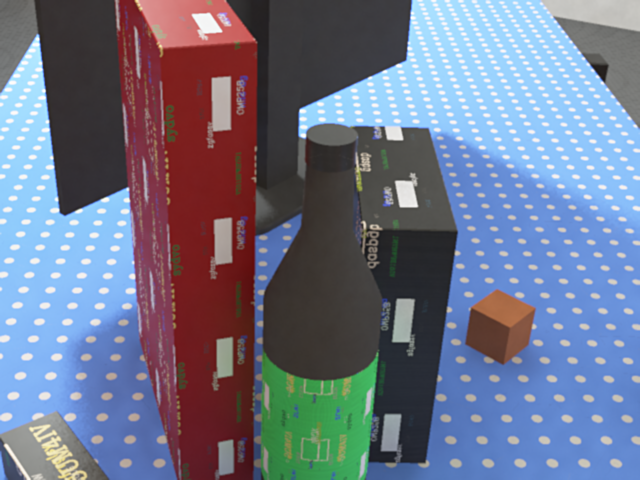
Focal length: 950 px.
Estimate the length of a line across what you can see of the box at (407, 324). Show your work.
Real size ≈ 26.4 cm
Edge pixels: (402, 127), (412, 462)
Apparent size = √((412 - 402)² + (462 - 127)²) = 335 px
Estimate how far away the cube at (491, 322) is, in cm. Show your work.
Real size ≈ 6.1 cm
Edge pixels: (470, 312), (528, 340)
Apparent size = √((528 - 470)² + (340 - 312)²) = 64 px
Distance from the camera = focal length × real size / apparent size = 950 × 6.1 / 64 = 90.5 cm
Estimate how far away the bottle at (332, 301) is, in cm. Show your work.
Real size ≈ 7.4 cm
Edge pixels: (263, 300), (381, 303)
Apparent size = √((381 - 263)² + (303 - 300)²) = 118 px
Distance from the camera = focal length × real size / apparent size = 950 × 7.4 / 118 = 59.6 cm
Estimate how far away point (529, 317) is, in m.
0.849
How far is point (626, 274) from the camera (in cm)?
98.4
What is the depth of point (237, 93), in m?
0.545
